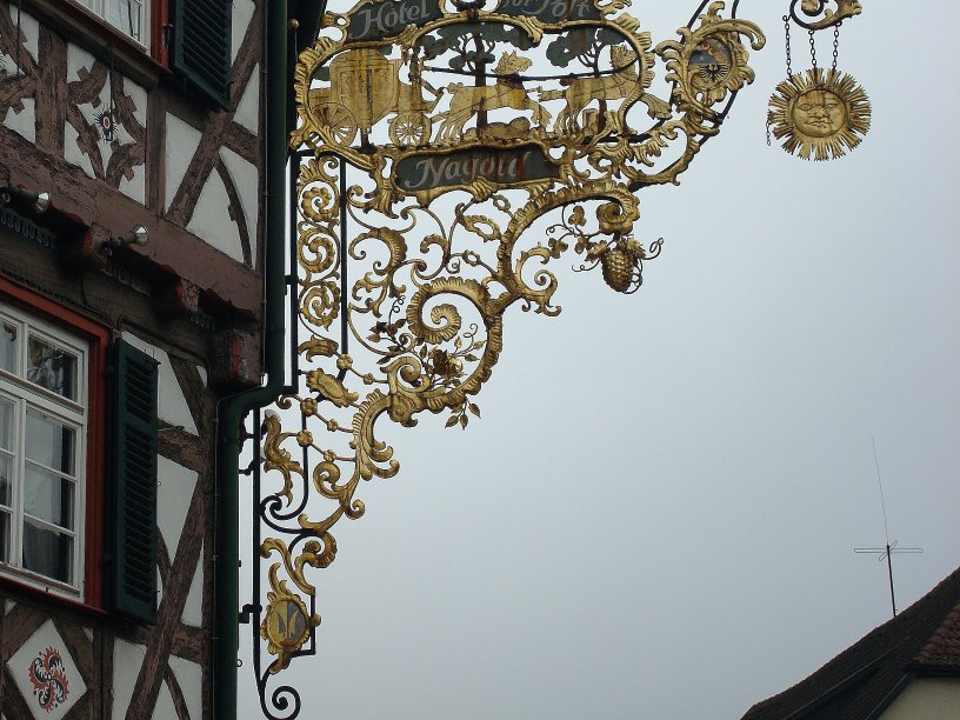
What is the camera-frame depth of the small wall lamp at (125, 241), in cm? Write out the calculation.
Edge pixels: (101, 250), (149, 231)
Physical size across the view ≈ 25.0 cm
Apparent size = √((149 − 101)² + (250 − 231)²) = 52 px
Focal length ≈ 2260 px
Depth = focal length × physical size / apparent size = 2260 × 25.0 / 52 = 1086.5 cm
